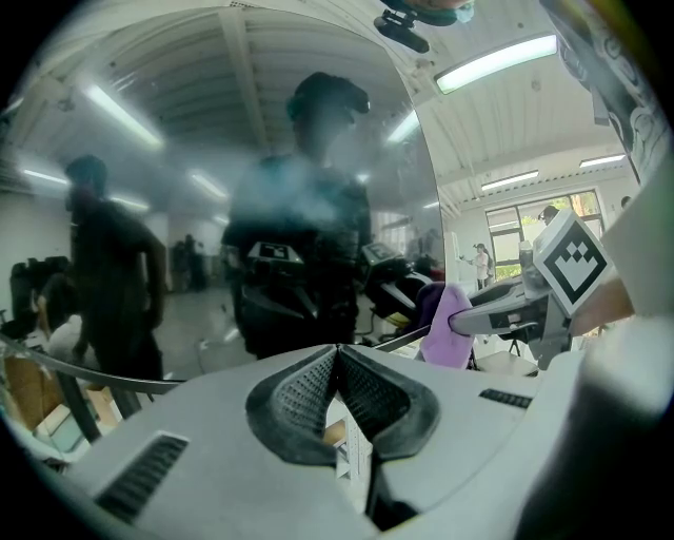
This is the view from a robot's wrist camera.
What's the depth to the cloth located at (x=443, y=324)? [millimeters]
168 mm.
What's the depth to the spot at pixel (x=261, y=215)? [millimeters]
127 mm.
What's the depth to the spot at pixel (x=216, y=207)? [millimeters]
116 mm.
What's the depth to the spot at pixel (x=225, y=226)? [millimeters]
118 mm.
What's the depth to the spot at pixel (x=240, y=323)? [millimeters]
122 mm.
